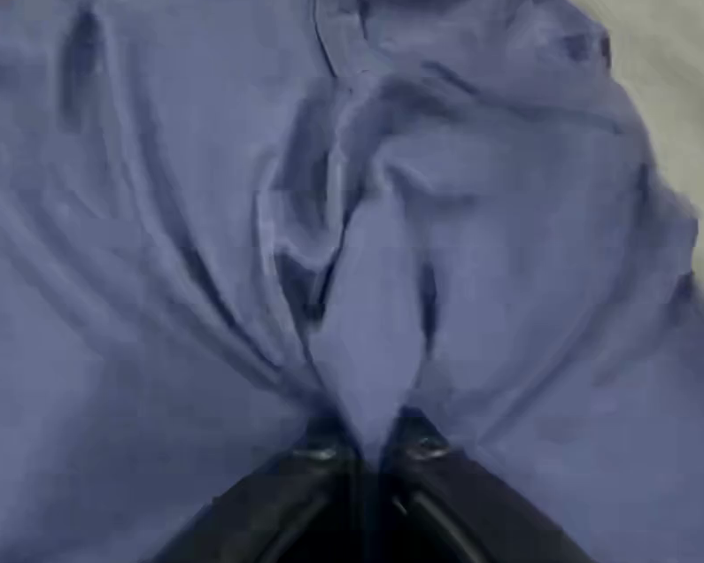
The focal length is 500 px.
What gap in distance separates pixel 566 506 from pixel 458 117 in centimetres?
11.1

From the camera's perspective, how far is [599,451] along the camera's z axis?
11.6 centimetres

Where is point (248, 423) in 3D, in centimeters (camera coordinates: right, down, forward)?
(-2.5, 3.5, 12.0)

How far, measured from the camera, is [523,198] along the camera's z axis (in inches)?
4.93

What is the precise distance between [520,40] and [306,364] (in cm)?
13.3

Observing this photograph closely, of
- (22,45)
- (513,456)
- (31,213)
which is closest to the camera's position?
(513,456)

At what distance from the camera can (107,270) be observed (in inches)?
5.22

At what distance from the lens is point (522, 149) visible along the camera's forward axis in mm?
130

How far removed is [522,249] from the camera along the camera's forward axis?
122mm

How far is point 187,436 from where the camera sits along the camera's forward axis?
119 mm

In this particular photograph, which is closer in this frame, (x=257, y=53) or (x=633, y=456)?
(x=633, y=456)

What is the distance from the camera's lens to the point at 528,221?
0.405 ft

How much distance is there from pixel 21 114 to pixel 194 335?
0.12 meters

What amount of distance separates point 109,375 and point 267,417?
1.69 inches

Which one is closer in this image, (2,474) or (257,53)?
(2,474)

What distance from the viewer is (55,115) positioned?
158 millimetres

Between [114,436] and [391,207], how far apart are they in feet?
0.30

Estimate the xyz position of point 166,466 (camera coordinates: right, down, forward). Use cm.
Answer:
(-4.6, 4.7, 11.7)

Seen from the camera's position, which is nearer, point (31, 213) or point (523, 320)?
point (523, 320)

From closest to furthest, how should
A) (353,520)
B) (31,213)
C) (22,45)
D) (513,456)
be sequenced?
(353,520)
(513,456)
(31,213)
(22,45)

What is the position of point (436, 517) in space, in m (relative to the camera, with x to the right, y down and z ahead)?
(0.013, 0.039, 0.077)

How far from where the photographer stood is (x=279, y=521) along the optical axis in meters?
0.08
